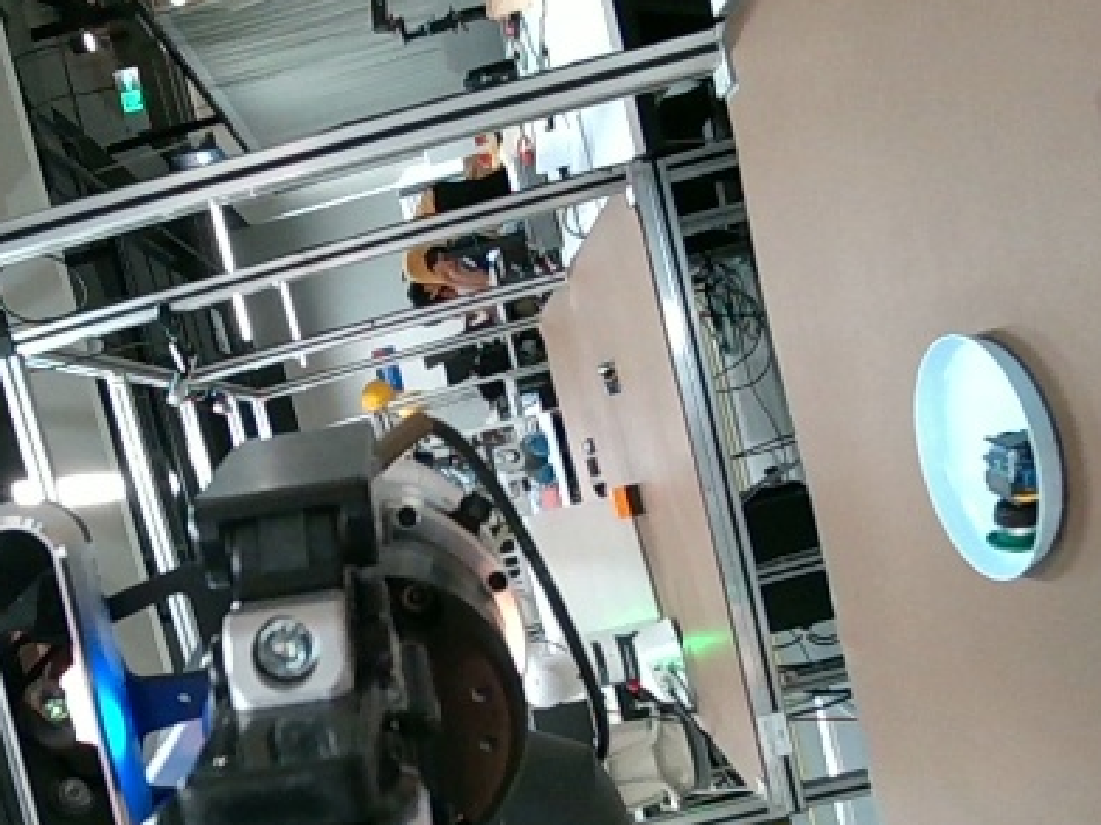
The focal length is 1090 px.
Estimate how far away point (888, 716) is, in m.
1.19
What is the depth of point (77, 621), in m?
0.27
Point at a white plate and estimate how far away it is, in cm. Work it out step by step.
Position in the image: (970, 397)
Opposite edges: (962, 335), (1016, 576)
Span in pixels = sqrt((1016 - 962)^2 + (576 - 335)^2) = 247 px
True span: about 17.6 cm
Distance from the camera = focal length * true span / span in pixels = 1090 * 17.6 / 247 = 77.7 cm
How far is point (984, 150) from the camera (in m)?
0.71
